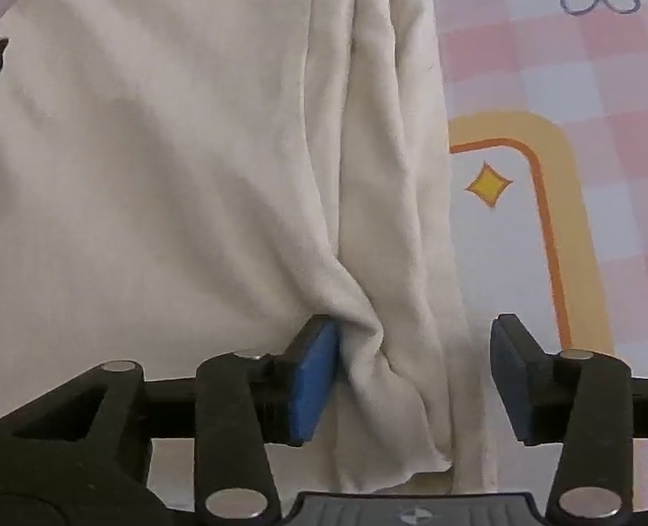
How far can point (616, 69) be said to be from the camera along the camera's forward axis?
0.193 m

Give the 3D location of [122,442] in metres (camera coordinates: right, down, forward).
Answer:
(-0.028, 0.025, 0.077)

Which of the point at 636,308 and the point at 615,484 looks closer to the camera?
the point at 615,484

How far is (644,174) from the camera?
0.175m

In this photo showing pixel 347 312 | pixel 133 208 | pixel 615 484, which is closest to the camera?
pixel 615 484

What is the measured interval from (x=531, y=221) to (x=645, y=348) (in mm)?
55

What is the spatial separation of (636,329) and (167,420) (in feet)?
0.436

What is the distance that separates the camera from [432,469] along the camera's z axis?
5.57 inches

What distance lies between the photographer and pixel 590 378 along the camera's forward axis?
0.082 meters

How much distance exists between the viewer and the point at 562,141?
0.190 metres

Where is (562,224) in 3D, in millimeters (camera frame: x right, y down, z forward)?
(75, -11, 180)

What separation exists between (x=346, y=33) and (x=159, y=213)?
0.089 metres

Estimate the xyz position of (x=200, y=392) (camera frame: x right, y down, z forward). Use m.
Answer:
(-0.019, 0.020, 0.090)

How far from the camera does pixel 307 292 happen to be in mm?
163

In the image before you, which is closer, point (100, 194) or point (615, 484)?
point (615, 484)

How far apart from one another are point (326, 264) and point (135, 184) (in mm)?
90

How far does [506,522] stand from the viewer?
0.058 meters

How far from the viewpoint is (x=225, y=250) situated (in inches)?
7.25

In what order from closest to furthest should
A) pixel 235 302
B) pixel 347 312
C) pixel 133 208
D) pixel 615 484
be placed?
pixel 615 484 < pixel 347 312 < pixel 235 302 < pixel 133 208

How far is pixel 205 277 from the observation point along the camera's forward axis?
7.31 inches

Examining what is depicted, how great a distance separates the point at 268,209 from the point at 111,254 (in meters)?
0.069

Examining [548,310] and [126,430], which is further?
[548,310]

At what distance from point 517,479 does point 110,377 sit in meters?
0.098
